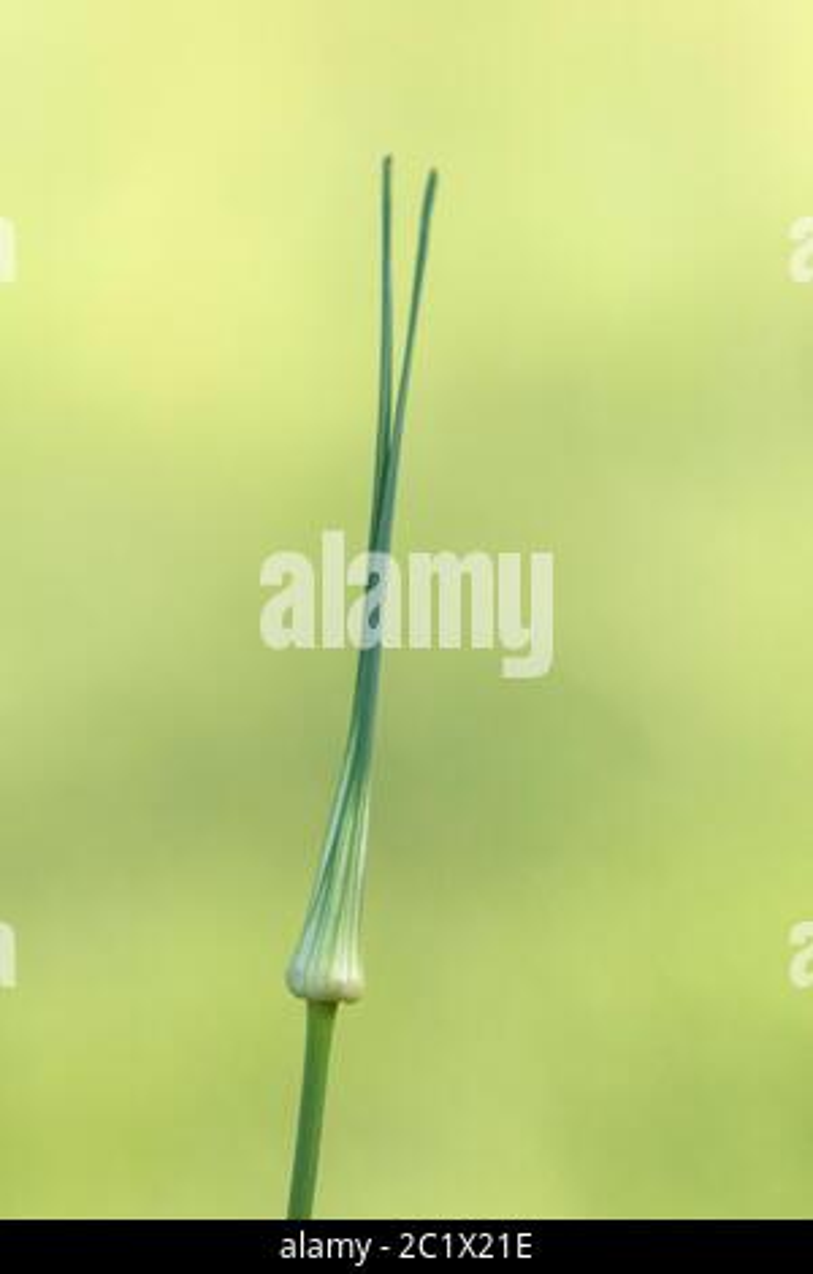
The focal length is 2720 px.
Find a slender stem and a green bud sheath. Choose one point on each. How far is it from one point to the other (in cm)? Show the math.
Slender stem: at (310, 1110), depth ~ 34.3 cm
Green bud sheath: at (345, 828), depth ~ 38.0 cm
Gap across the image ~ 3.3 cm
Depth gap = 38.0 - 34.3 = 3.7 cm
Distance = sqrt(gap across the image**2 + depth gap**2) = sqrt(3.3**2 + 3.7**2) = 5.0 cm
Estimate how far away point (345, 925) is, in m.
0.393
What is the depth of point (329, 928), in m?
0.392
